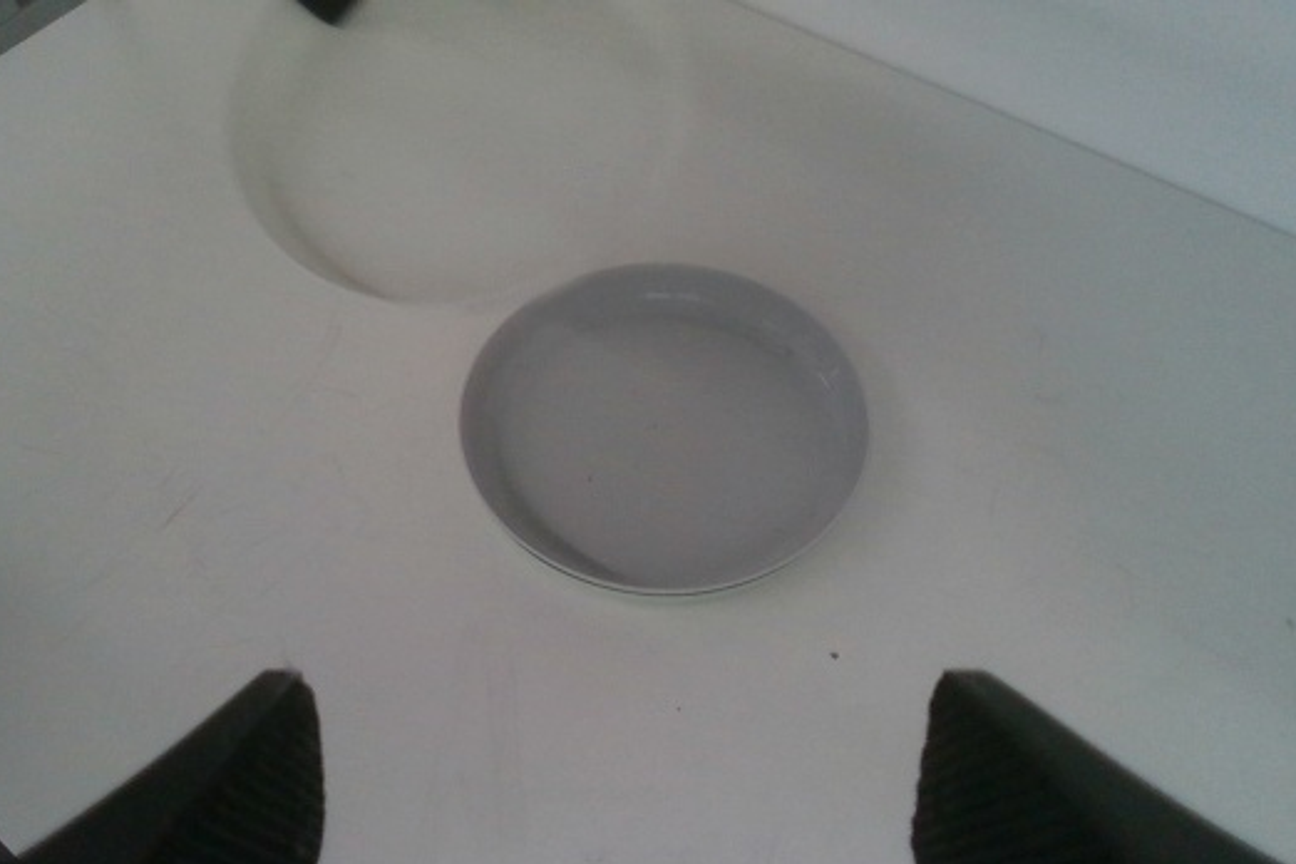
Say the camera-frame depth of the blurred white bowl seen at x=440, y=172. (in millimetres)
The blurred white bowl seen at x=440, y=172 sits about 618mm away.
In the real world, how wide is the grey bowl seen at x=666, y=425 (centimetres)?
18.5cm or so.
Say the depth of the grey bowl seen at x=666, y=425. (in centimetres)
52.1cm from the camera.
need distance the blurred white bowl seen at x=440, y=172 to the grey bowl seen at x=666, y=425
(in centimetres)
About 20.7cm apart.
